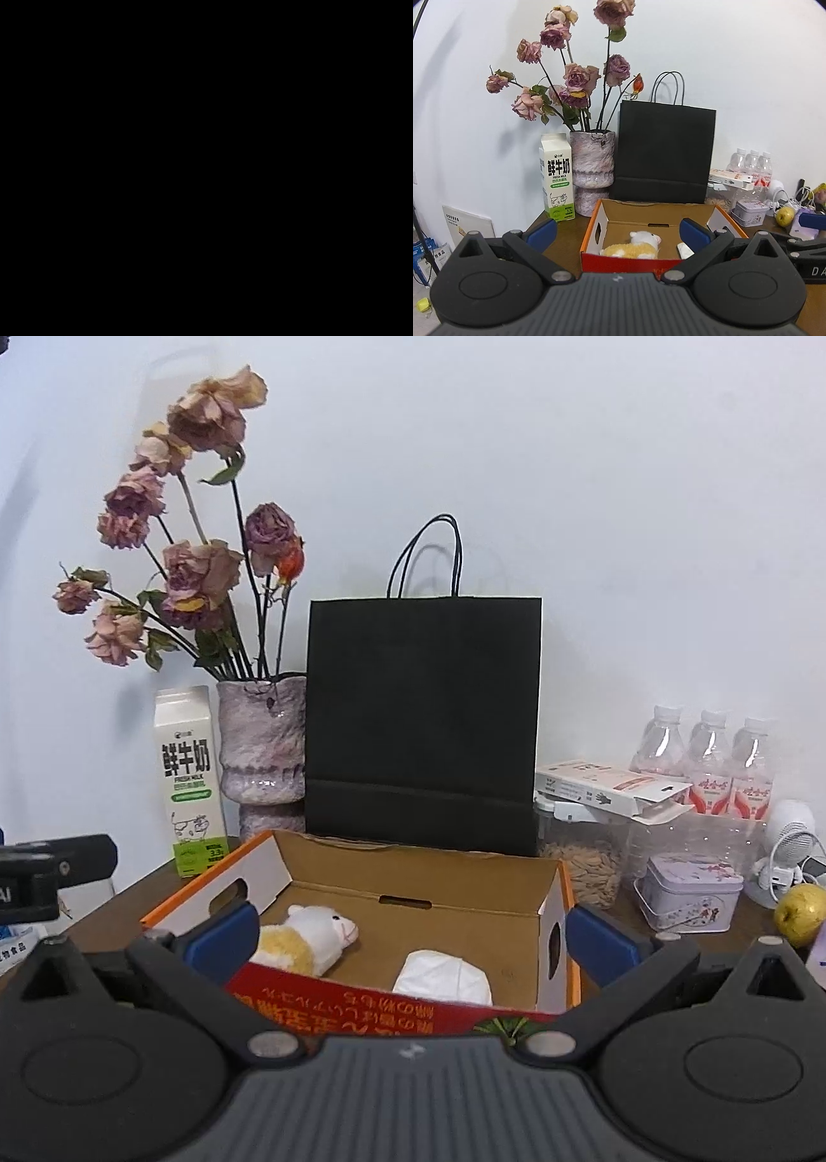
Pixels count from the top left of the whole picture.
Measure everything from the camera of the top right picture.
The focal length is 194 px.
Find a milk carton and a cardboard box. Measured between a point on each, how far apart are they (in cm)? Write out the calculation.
Milk carton: pixel (556, 178), depth ~ 46.7 cm
Cardboard box: pixel (661, 227), depth ~ 49.6 cm
Gap in the image plane ~ 30.0 cm
Depth gap = 49.6 - 46.7 = 2.9 cm
Straight-line distance = sqrt(gap in the image plane**2 + depth gap**2) = sqrt(30.0**2 + 2.9**2) = 30.1 cm
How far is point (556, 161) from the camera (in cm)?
45.7
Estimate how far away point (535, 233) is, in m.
0.107
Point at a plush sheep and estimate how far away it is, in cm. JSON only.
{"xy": [635, 246], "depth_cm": 32.7}
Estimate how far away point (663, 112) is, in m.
0.462
